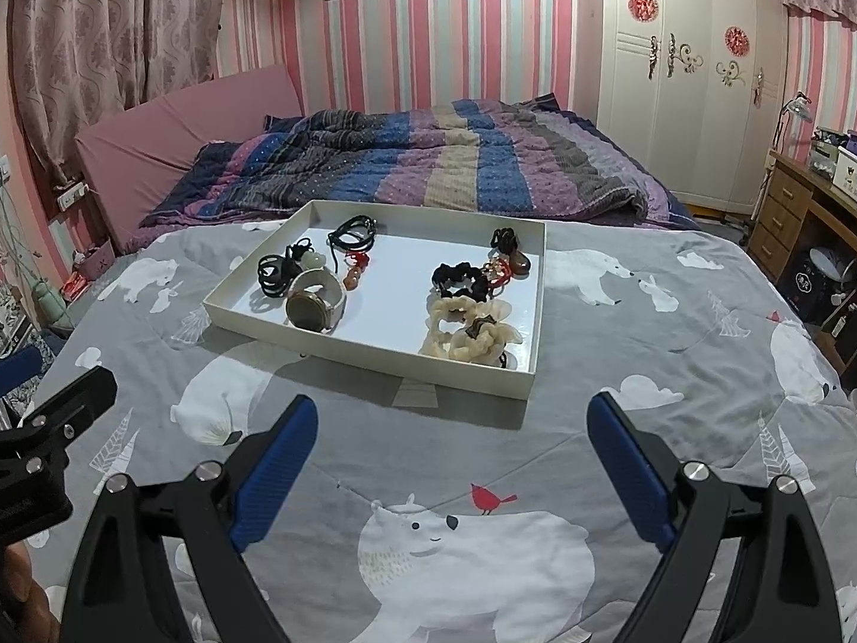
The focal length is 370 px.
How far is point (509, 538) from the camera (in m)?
0.192
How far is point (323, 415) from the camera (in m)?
0.266
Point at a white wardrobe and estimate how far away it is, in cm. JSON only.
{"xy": [681, 21], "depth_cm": 148.0}
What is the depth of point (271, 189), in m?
1.200
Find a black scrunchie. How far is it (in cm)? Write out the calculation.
Position in the image: (447, 276)
Edge pixels: (433, 277), (489, 284)
Apparent span = sqrt((489 - 433)^2 + (284 - 277)^2) = 56 px
Actual span: about 5.7 cm
Depth = focal length * actual span / apparent span = 370 * 5.7 / 56 = 37.7 cm
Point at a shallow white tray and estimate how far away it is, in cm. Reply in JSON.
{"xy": [381, 329], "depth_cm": 34.1}
